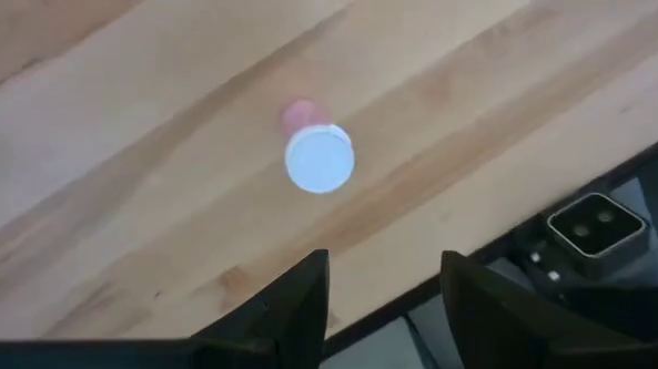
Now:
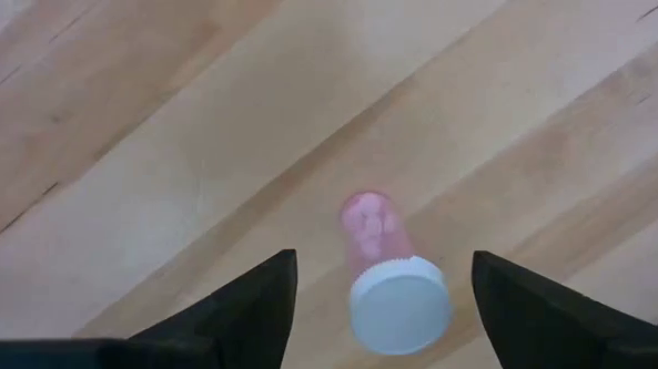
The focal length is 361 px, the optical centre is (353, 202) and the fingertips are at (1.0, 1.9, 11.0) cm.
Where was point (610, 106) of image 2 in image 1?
[483, 55]
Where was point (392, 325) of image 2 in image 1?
[315, 168]
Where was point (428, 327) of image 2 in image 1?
[341, 170]
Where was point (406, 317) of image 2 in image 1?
[325, 163]
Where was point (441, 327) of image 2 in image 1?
[348, 173]
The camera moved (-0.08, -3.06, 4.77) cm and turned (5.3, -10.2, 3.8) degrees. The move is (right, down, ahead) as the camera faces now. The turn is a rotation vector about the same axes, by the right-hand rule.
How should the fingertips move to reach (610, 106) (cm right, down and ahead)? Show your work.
In image 1: (483, 55)
Lens distortion: small
With the camera's turn undone = (483, 55) rotated by (-5.3, 10.2, -3.8) degrees = (545, 72)
Shift in x = 545 - 610 = -65 px
Pixels from centre = 545 - 353 = 192 px
Depth = (focal length * move right - pixels from centre * move ahead) / shift = (361 * (-0.08) - 192 * 4.77) / (-65) = (-28.88 - 915.84) / (-65) = -944.72 / (-65) = 14.5 cm
Right of the camera: about 10.5 cm
Down from the camera: about -3.9 cm
Offset = (right, down, depth) - fingertips = (10.5, -3.9, 14.5) - (1.0, 1.9, 11.0) = (9.5, -5.8, 3.5) cm
Between the fingers? no
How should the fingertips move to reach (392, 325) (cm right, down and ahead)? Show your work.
In image 1: (315, 168)
Lens distortion: small
With the camera's turn undone = (315, 168) rotated by (-5.3, 10.2, -3.8) degrees = (378, 202)
Shift in y = 202 - 325 = -123 px
Pixels from centre = 202 - 202 = 0 px
Depth = (focal length * move down - pixels from centre * move ahead) / shift = (361 * (-3.06) - 0 * 4.77) / (-123) = (-1104.66 - 0) / (-123) = -1104.66 / (-123) = 9.0 cm
Right of the camera = (x - centre x) * depth / focal length = (392 - 353) * 9.0 / 361 = 1.0 cm
Down from the camera = (y - centre y) * depth / focal length = (325 - 202) * 9.0 / 361 = 3.1 cm
Offset = (right, down, depth) - fingertips = (1.0, 3.1, 9.0) - (1.0, 1.9, 11.0) = (0.0, 1.2, -2.0) cm
Between the fingers? yes
